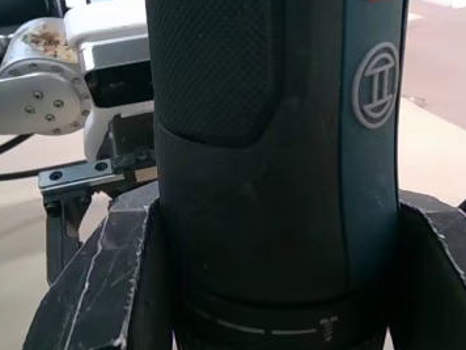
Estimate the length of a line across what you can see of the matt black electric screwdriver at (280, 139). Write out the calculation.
True span ≈ 3.4 cm
Endpoints: (156, 139), (395, 139)
Span in pixels = 395 - 156 = 239 px
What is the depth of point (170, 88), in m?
0.071
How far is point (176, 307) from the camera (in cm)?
8.4
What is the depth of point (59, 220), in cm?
19.2
